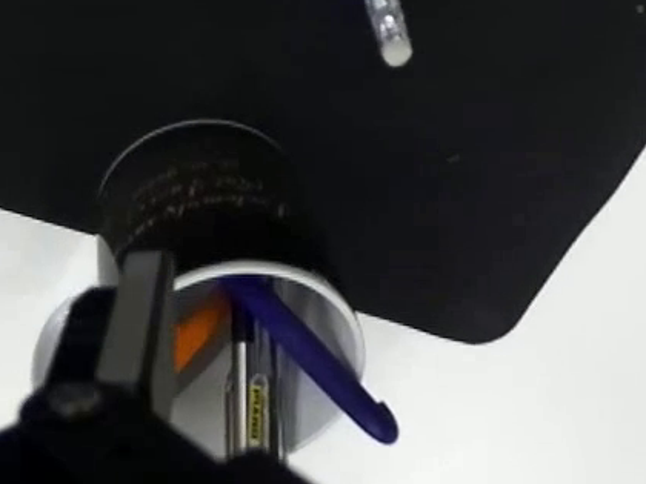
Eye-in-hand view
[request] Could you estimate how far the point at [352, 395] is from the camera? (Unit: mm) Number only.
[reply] 353
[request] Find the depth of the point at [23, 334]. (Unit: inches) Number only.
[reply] 17.6
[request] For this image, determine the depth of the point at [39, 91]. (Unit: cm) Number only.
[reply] 38.4
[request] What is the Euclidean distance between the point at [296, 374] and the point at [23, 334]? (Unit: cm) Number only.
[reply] 13.6
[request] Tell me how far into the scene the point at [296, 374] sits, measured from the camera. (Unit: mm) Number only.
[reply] 382
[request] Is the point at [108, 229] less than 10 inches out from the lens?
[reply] No.
